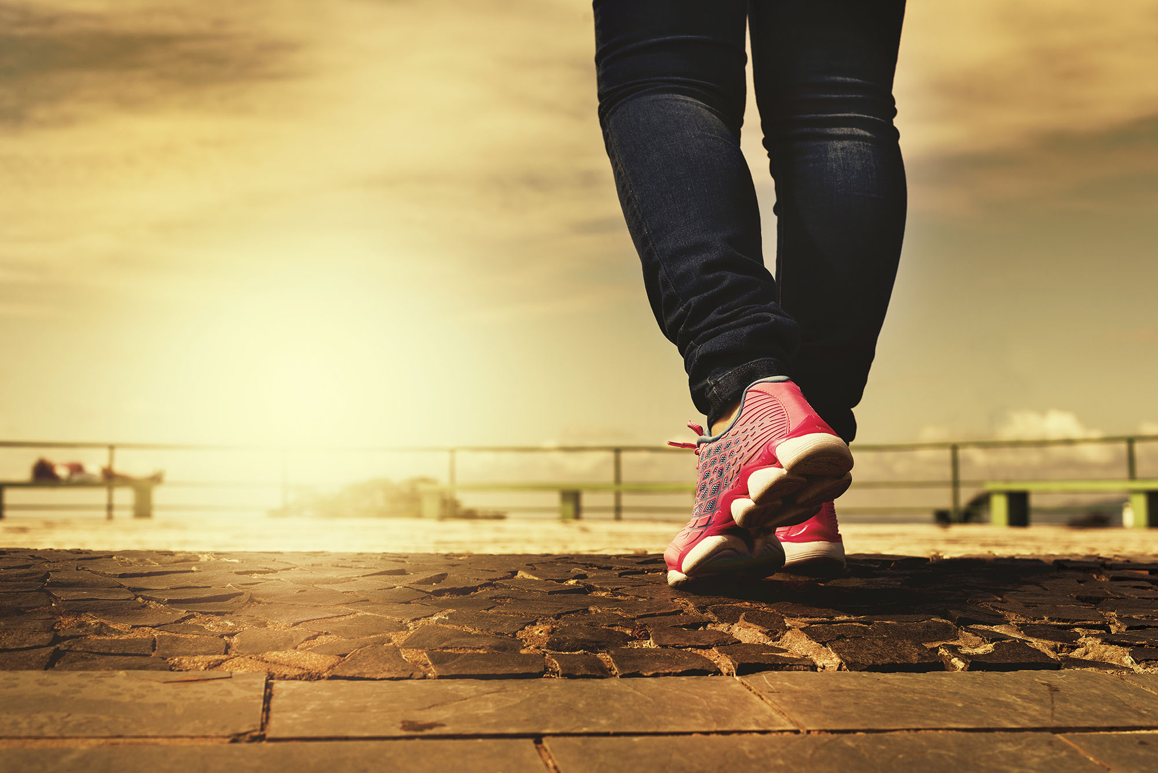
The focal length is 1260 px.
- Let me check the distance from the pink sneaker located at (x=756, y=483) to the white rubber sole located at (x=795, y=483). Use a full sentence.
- Taking depth into account, the pink sneaker located at (x=756, y=483) and the white rubber sole located at (x=795, y=483) are 3.6 centimetres apart.
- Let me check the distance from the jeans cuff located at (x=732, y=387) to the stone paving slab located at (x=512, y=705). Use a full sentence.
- Taking depth into account, the jeans cuff located at (x=732, y=387) and the stone paving slab located at (x=512, y=705) are 48.0 centimetres apart.
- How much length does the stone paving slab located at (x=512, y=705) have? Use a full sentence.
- In real life, the stone paving slab located at (x=512, y=705) is about 36.6 centimetres long.
